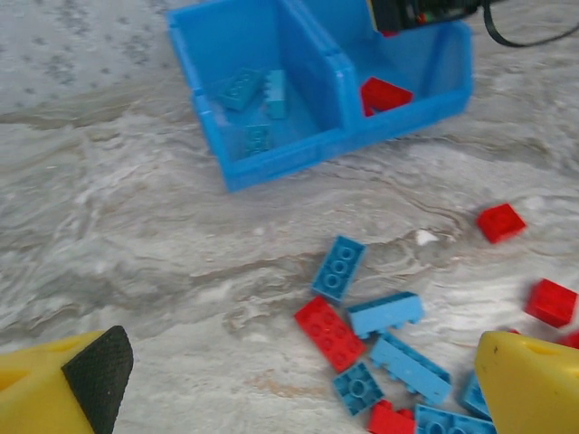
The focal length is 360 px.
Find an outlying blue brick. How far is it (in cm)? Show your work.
Pixel: (391, 311)
Edge pixels: (352, 324), (421, 303)
Apparent span = sqrt((421 - 352)^2 + (324 - 303)^2) = 72 px
Real span ≈ 6.4 cm
Distance = focal length * real span / apparent span = 360 * 6.4 / 72 = 32.0 cm
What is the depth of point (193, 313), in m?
0.351
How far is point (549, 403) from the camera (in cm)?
6.6
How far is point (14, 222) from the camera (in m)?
0.426
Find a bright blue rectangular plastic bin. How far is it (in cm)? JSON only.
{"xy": [324, 42], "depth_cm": 38.3}
